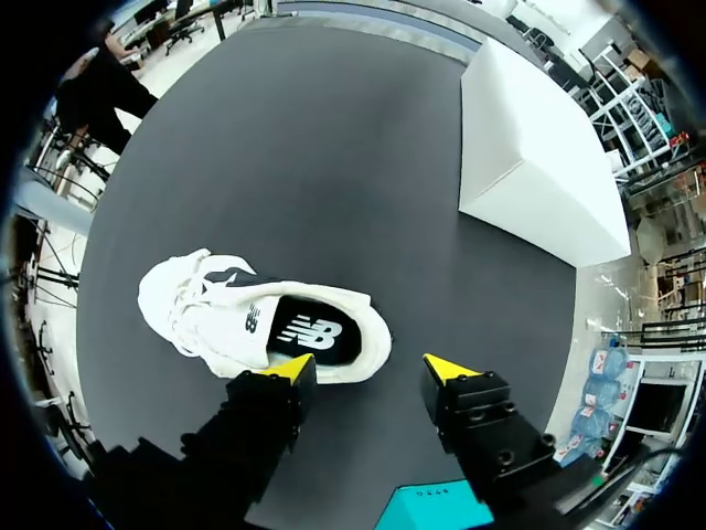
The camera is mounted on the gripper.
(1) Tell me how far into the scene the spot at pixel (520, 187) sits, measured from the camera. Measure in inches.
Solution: Somewhere near 7.6 in.
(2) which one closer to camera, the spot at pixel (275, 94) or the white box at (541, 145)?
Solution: The white box at (541, 145) is in front.
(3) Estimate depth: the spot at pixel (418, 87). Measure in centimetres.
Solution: About 33.0 cm from the camera.
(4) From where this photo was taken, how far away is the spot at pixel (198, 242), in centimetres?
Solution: Its depth is about 23.4 cm.
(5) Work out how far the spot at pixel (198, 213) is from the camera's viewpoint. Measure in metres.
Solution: It's 0.238 m away.
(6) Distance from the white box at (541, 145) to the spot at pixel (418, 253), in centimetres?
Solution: Close to 19.8 cm.
